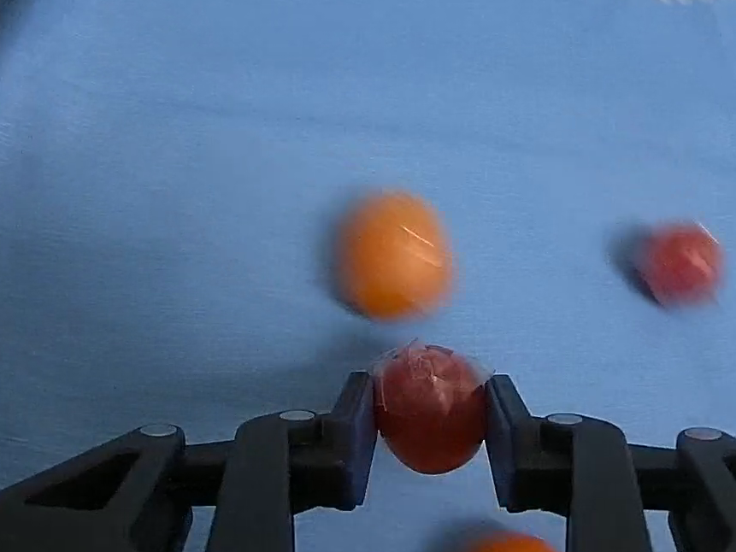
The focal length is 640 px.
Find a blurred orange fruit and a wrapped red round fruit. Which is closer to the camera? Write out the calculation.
Blurred orange fruit: pixel (510, 549), depth ≈ 17.6 cm
Wrapped red round fruit: pixel (681, 263), depth ≈ 22.4 cm
Compare the depths: 17.6 < 22.4
Closer: blurred orange fruit
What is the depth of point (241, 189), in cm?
22.1
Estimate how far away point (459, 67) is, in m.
0.268
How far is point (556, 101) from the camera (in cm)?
27.0
